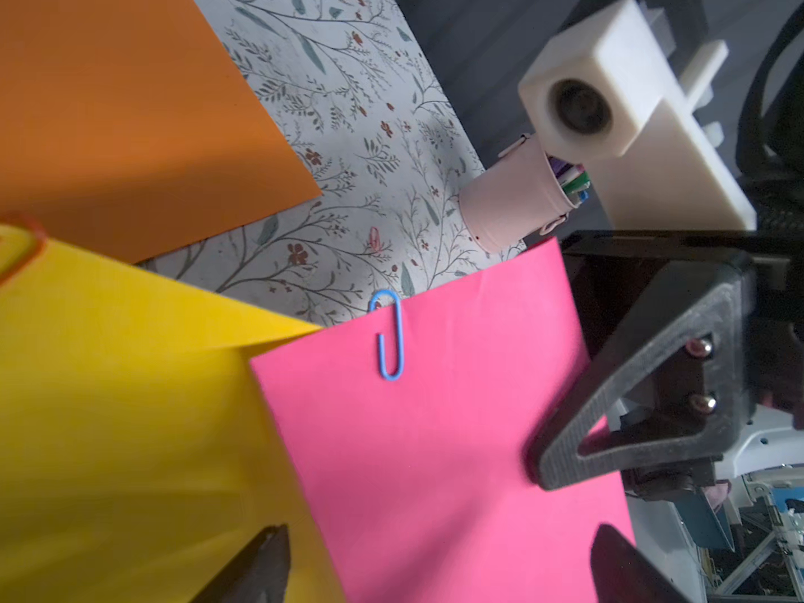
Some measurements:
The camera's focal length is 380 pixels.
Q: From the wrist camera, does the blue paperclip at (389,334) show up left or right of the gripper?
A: left
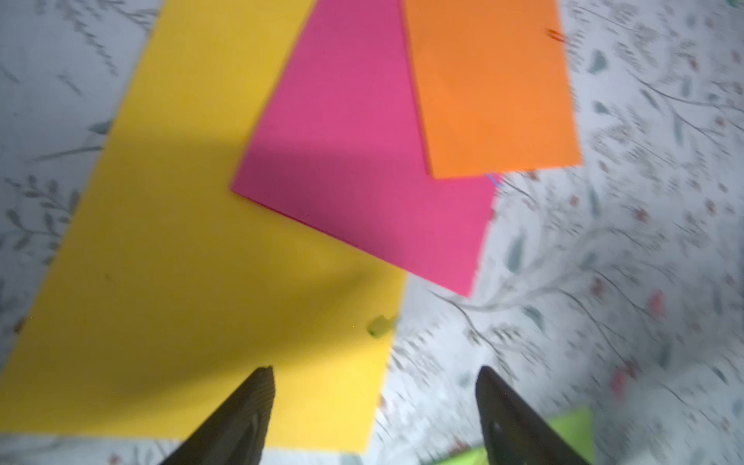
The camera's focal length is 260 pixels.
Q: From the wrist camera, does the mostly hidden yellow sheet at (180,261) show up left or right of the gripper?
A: left
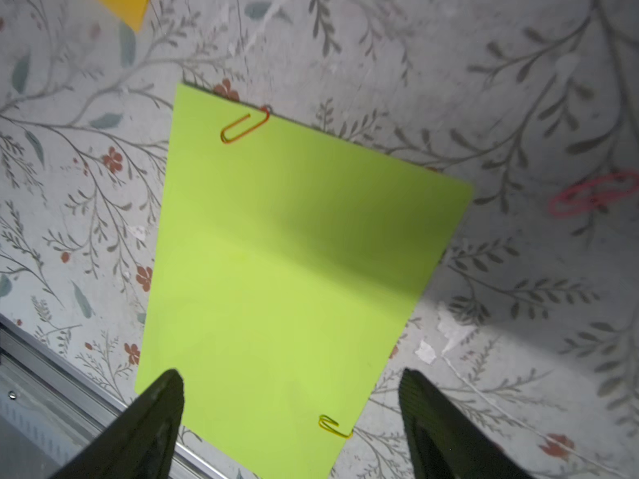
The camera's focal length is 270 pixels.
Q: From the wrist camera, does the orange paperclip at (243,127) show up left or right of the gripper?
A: left
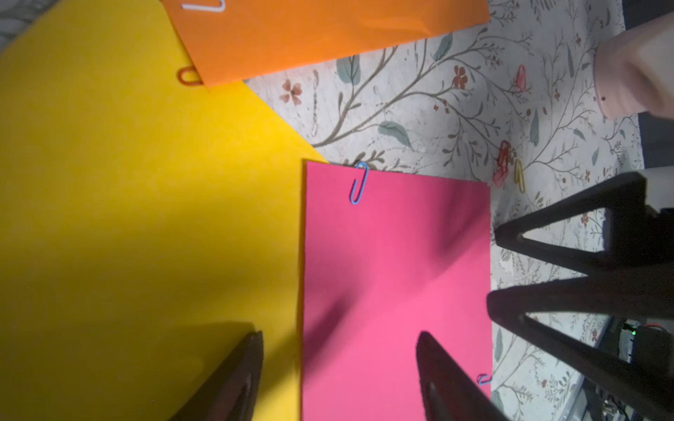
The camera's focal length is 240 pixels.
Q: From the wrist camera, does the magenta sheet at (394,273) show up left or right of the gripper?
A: right
